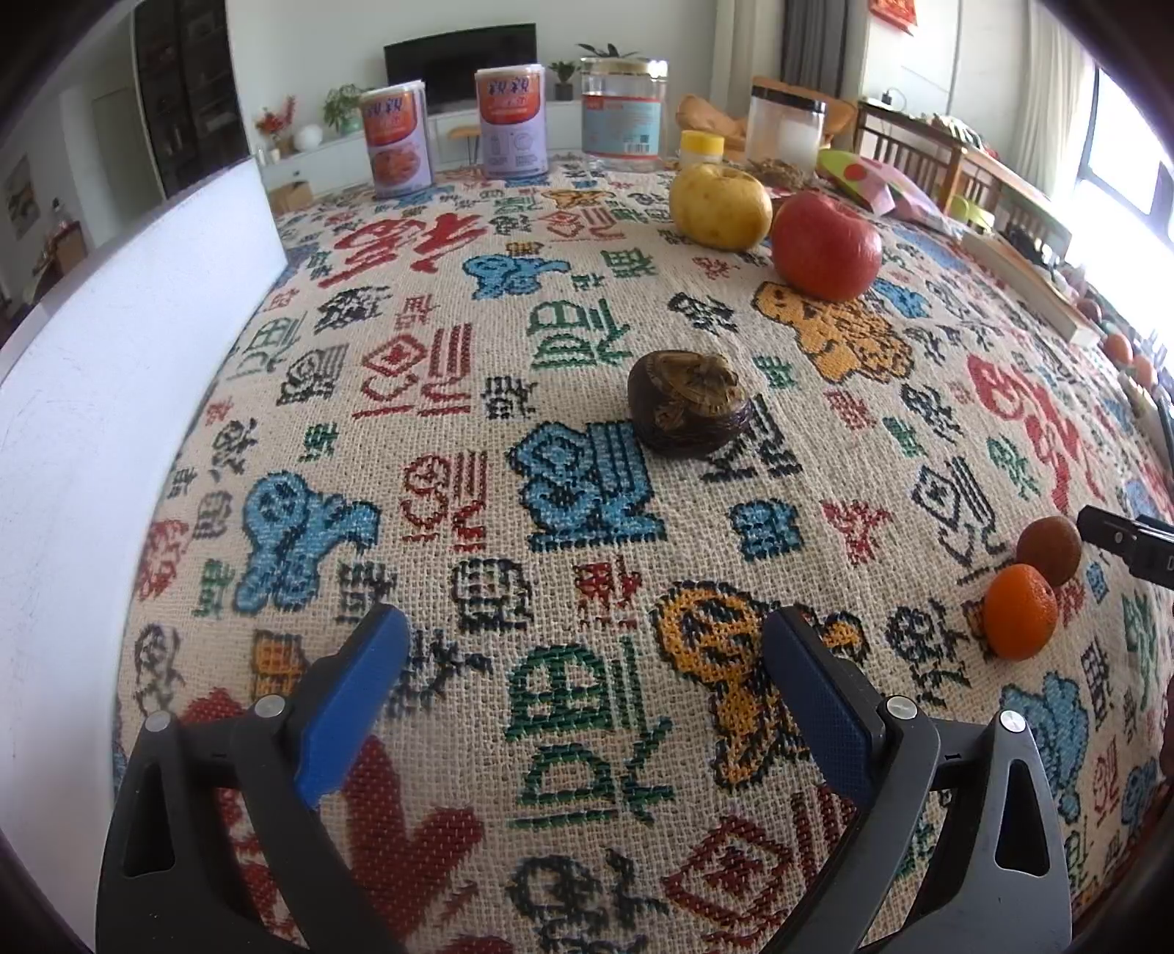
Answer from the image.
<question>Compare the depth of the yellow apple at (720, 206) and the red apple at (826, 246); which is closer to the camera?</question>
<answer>It's the red apple.</answer>
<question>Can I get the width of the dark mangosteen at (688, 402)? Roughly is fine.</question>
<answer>40 mm</answer>
